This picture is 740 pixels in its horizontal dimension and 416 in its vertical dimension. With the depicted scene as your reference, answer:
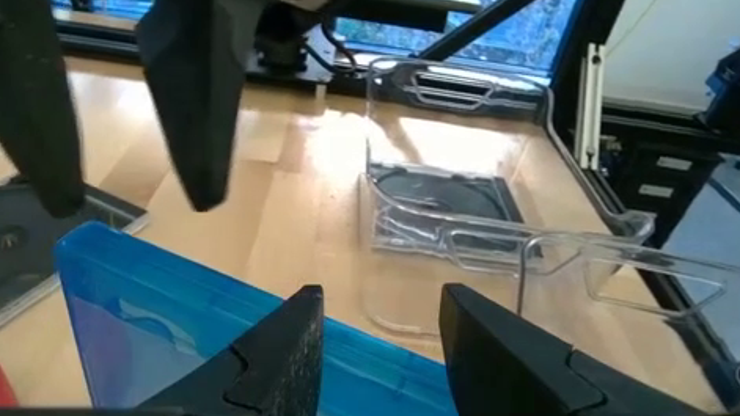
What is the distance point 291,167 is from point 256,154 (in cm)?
3.9

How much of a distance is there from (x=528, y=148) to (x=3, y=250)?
1.713 ft

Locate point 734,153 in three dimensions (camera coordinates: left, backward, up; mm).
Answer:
(-503, -733, 75)

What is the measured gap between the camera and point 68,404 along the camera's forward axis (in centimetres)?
25.5

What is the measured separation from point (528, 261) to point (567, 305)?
0.154 feet

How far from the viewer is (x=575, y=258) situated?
0.440 metres

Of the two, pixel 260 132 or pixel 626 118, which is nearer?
pixel 260 132

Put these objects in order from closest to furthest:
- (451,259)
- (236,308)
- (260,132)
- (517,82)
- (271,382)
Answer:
(271,382)
(236,308)
(451,259)
(260,132)
(517,82)

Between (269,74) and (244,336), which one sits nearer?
(244,336)

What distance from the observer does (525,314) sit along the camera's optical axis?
37.6 cm

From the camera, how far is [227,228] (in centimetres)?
39.6

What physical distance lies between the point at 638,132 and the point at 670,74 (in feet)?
7.857

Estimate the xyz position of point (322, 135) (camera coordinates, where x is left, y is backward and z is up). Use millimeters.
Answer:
(51, -544, 77)

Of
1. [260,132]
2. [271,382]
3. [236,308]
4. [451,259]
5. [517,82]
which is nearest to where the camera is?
[271,382]

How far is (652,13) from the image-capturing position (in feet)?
8.446

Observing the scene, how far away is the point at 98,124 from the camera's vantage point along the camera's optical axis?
489 millimetres

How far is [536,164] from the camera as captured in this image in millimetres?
573

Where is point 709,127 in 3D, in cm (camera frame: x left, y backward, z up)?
(-46.3, -72.5, 10.9)

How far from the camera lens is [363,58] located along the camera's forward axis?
0.686 m

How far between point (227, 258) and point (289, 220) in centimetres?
6.8

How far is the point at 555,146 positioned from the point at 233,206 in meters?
0.392

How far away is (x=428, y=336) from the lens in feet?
1.121

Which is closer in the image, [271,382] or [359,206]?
[271,382]
